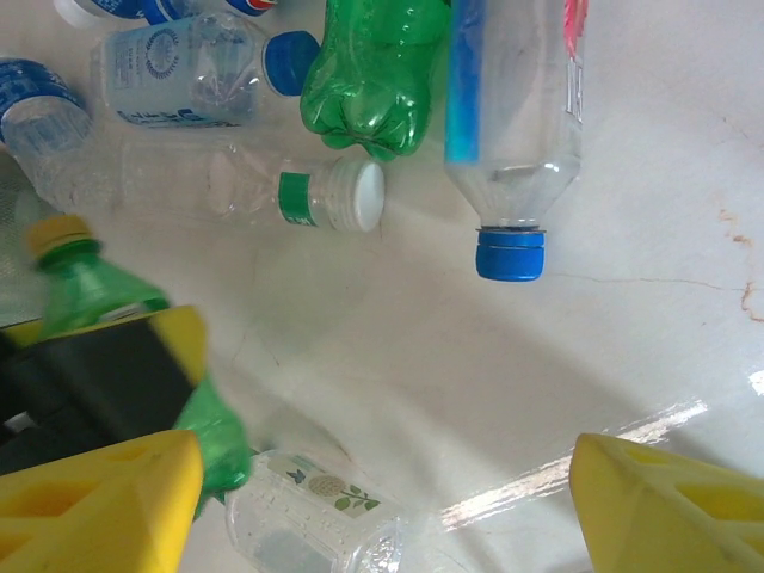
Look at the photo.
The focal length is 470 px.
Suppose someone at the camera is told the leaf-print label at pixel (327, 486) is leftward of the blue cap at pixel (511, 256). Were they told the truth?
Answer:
Yes.
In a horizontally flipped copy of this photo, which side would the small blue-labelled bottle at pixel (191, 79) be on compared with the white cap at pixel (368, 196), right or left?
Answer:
Right.
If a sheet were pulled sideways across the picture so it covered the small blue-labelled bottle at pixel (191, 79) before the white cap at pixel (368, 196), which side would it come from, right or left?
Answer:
Left.
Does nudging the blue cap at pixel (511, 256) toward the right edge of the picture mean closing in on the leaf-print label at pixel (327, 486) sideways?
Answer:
No.
